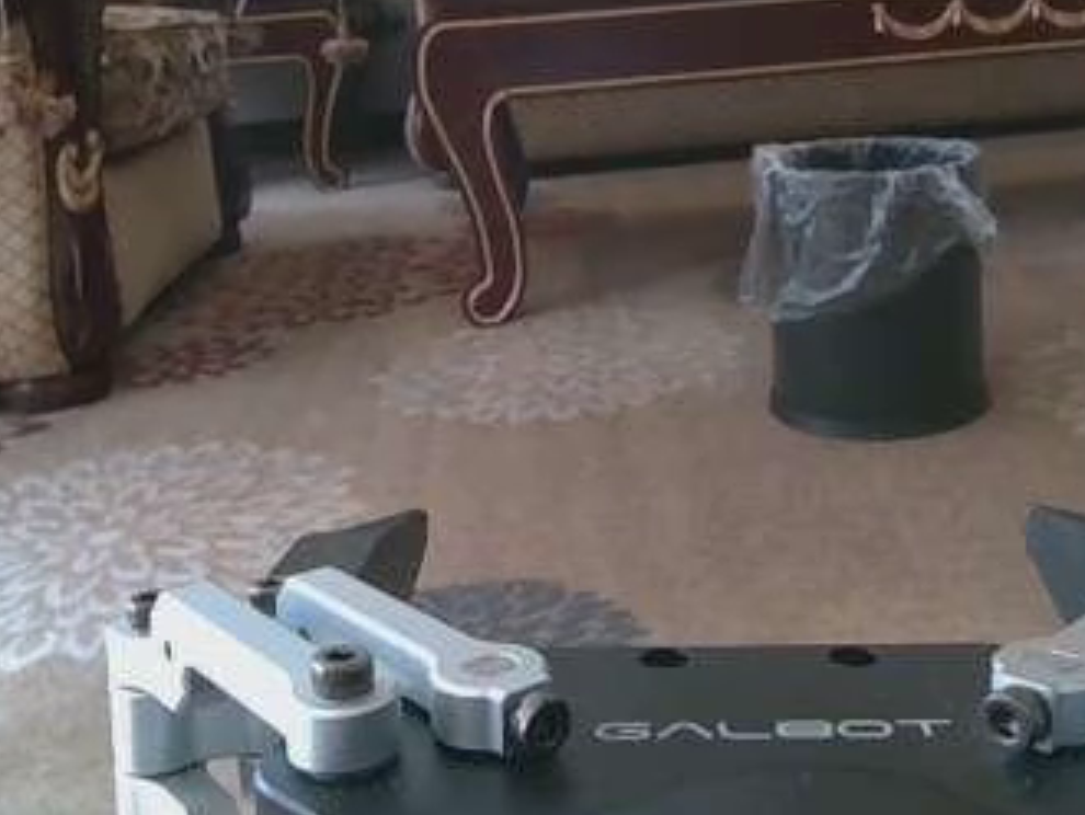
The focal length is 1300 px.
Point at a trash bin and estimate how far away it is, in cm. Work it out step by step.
Location: (872, 228)
Opposite edges: (741, 282), (981, 291)
Span in pixels = sqrt((981 - 741)**2 + (291 - 282)**2) = 240 px
True span ~ 23.1 cm
Distance = focal length * true span / span in pixels = 1300 * 23.1 / 240 = 125.1 cm
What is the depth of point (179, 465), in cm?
130.3
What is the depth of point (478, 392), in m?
1.47
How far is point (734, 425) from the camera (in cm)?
130.4
